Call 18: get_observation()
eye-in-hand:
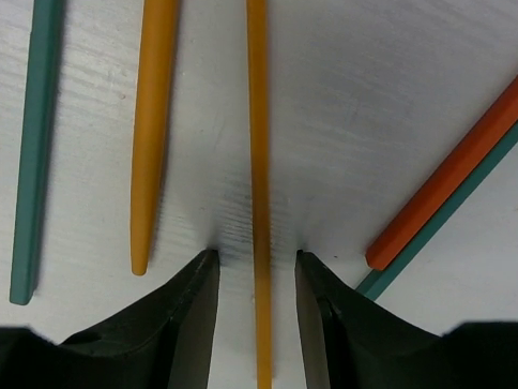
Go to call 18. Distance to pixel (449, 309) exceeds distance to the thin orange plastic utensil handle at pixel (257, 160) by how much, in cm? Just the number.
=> 4.7
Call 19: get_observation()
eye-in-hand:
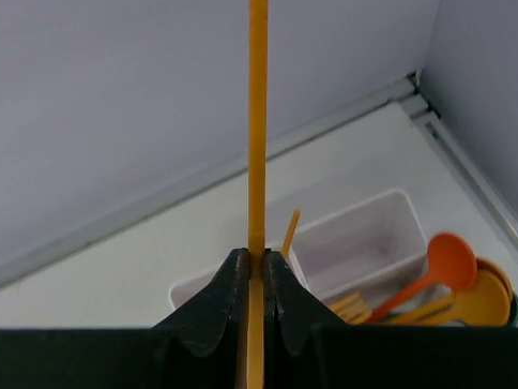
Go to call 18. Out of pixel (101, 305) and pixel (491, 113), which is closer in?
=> pixel (491, 113)
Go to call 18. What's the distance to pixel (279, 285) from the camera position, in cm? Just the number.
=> 15.8
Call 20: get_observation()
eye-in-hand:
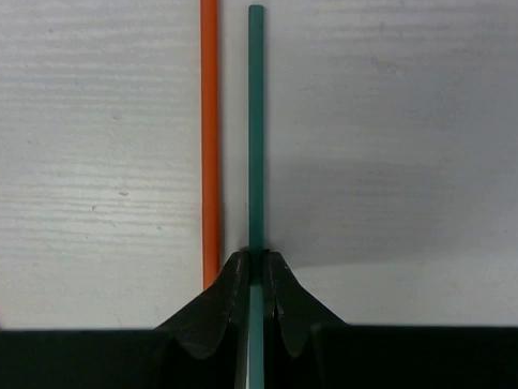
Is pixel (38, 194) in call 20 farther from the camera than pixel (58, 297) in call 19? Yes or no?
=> no
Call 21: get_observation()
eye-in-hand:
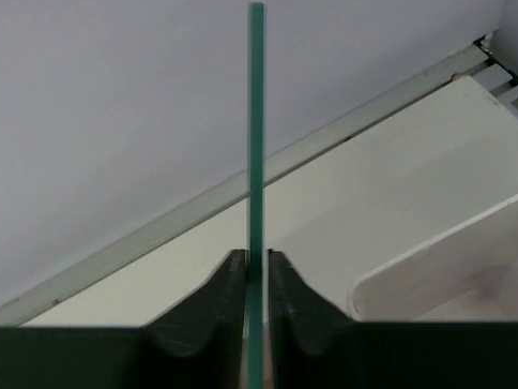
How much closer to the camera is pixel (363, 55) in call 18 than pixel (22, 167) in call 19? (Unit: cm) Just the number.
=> 28.5
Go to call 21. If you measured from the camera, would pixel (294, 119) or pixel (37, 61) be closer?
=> pixel (37, 61)
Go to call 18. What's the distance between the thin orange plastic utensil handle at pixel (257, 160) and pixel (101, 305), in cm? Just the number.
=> 8.9
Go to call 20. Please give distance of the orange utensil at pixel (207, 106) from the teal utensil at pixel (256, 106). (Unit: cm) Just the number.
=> 1.4
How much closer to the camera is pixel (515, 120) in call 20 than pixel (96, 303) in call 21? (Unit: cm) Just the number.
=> 21.1
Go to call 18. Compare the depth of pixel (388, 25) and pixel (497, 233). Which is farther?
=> pixel (497, 233)
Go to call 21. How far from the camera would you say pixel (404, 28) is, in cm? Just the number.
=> 33.0
